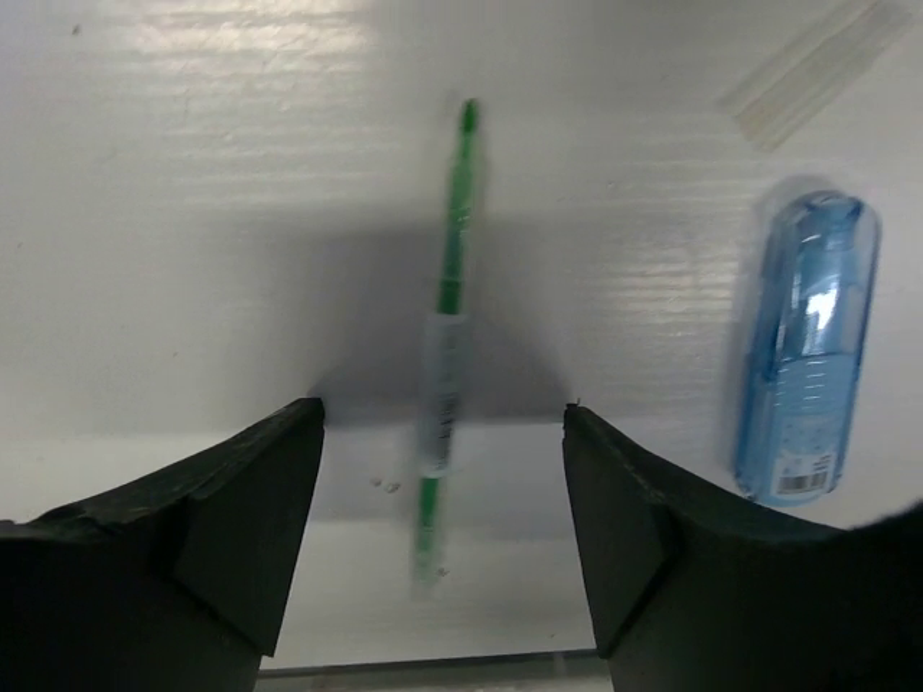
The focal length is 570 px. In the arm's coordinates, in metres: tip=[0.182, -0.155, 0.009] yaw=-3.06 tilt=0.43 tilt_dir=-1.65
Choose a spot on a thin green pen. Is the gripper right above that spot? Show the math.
Thin green pen: at (447, 332)
Where the gripper would land: (438, 409)
Offset right in the picture ≈ 0.003 m
Offset up in the picture ≈ 0.023 m
Picture right, in the arm's axes = (cos(yaw), sin(yaw)) = (cos(-3.06), sin(-3.06)) = (-0.997, -0.082)
Picture up, in the arm's axes = (-sin(yaw), cos(yaw)) = (0.082, -0.997)
Move = offset right × picture right + offset up × picture up = 0.003 × (-0.997, -0.082) + 0.023 × (0.082, -0.997) = (-0.001, -0.023) m
Goal = tip + move = (0.182, -0.155) + (-0.001, -0.023) = (0.181, -0.178) m
Length of the move = √((-0.001)² + (-0.023)²) = 0.023 m
Lined up (within 0.02 m)? 0.023 ≥ 0.02, so no
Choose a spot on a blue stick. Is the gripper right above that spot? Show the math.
Blue stick: at (802, 353)
Where the gripper would land: (438, 409)
Offset right in the picture ≈ 0.087 m
Offset up in the picture ≈ 0.021 m
Picture right, in the arm's axes = (cos(yaw), sin(yaw)) = (cos(-3.06), sin(-3.06)) = (-0.997, -0.082)
Picture up, in the arm's axes = (-sin(yaw), cos(yaw)) = (0.082, -0.997)
Move = offset right × picture right + offset up × picture up = 0.087 × (-0.997, -0.082) + 0.021 × (0.082, -0.997) = (-0.085, -0.028) m
Goal = tip + move = (0.182, -0.155) + (-0.085, -0.028) = (0.097, -0.183) m
Length of the move = √((-0.085)² + (-0.028)²) = 0.089 m
Lined up (within 0.02 m)? 0.089 ≥ 0.02, so no
